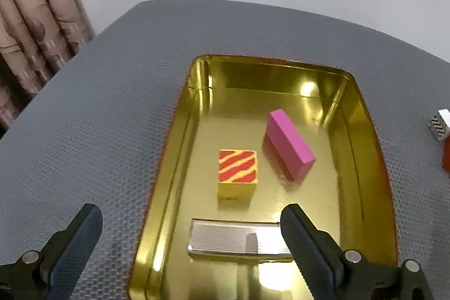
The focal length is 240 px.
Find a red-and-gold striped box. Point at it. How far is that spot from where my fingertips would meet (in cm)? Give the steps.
Where the fingertips would meet: at (192, 198), depth ~ 13.1 cm
Red-and-gold striped box: at (236, 164), depth ~ 15.8 cm
Ahead = object depth - fingertip depth = 15.8 - 13.1 = 2.7 cm
Right of the fingertips ~ 2.9 cm
Down from the fingertips ~ -1.6 cm
Distance = sqrt(ahead**2 + right**2 + down**2) = sqrt(2.7**2 + 2.9**2 + (-1.6)**2) = 4.3 cm
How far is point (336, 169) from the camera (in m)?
0.18
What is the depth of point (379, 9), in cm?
31.6
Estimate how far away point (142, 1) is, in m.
0.48
